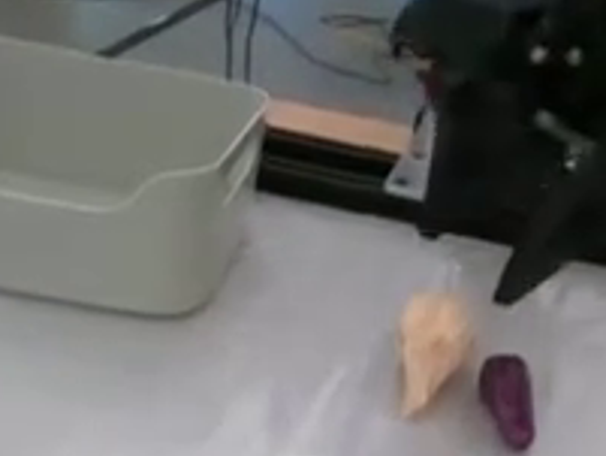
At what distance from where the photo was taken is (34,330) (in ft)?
1.620

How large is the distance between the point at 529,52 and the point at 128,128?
0.288 meters

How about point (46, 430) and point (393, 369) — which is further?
point (393, 369)

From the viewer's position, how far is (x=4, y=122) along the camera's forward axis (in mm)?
617

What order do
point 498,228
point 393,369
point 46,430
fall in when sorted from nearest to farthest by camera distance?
1. point 46,430
2. point 393,369
3. point 498,228

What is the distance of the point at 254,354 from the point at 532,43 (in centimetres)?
20.4

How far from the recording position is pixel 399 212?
0.640 metres

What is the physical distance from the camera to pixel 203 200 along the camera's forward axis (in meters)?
0.491

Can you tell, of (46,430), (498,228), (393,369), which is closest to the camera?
(46,430)

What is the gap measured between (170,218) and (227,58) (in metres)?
3.004

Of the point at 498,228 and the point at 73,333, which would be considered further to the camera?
the point at 498,228

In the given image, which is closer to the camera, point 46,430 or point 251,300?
point 46,430

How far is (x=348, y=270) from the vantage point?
0.572 metres

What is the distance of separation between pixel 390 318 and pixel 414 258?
77 millimetres

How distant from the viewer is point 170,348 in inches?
19.19

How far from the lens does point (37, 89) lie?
0.609 m

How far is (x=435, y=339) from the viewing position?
17.99 inches

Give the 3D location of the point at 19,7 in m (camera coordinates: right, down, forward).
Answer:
(-0.928, -0.732, 3.717)

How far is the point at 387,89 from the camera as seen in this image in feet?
10.925

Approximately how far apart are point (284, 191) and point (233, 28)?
118.38 inches

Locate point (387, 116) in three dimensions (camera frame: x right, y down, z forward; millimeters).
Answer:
(275, -347, 3147)

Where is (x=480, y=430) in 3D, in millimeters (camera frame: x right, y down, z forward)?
(82, 93, 442)

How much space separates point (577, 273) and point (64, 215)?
29.7 centimetres
